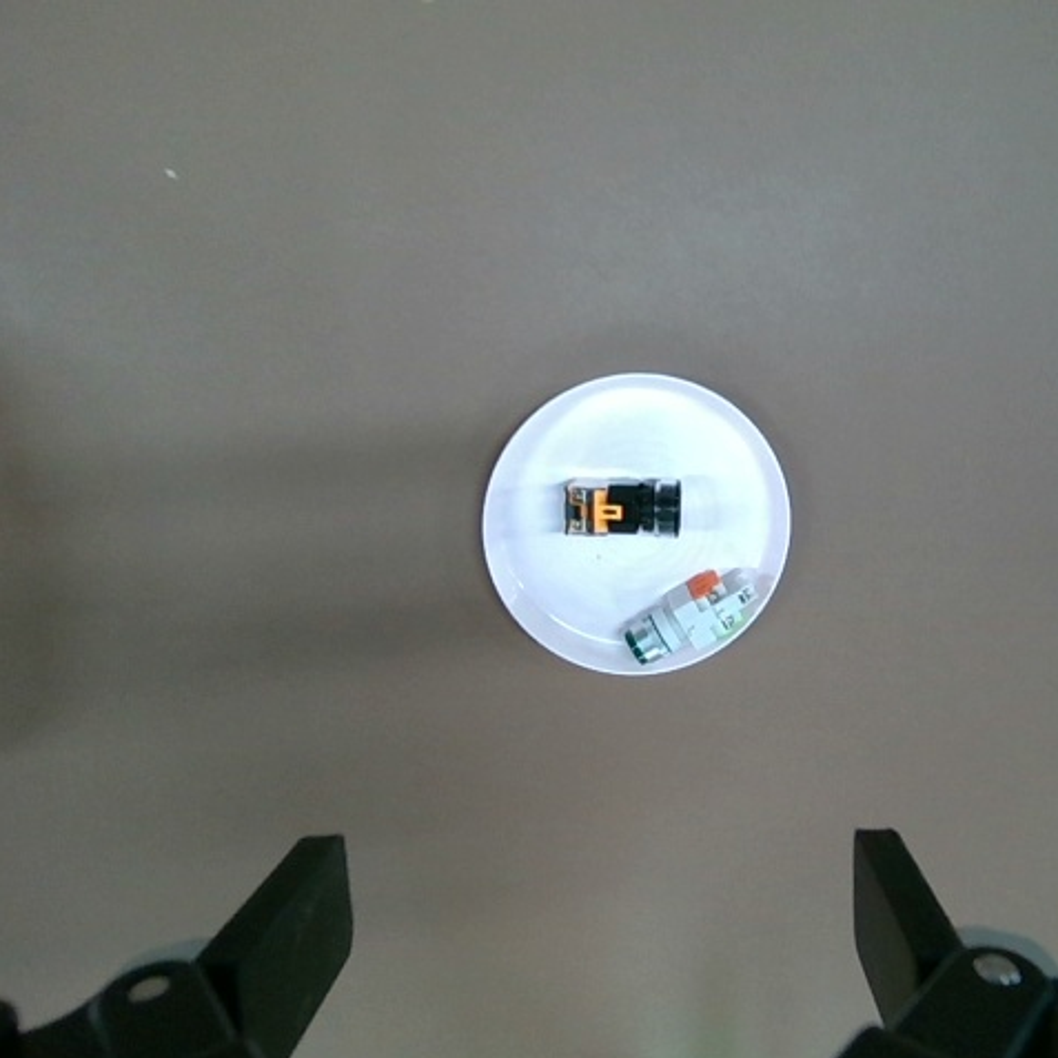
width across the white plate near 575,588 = 7 inches
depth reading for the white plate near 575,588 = 21 inches
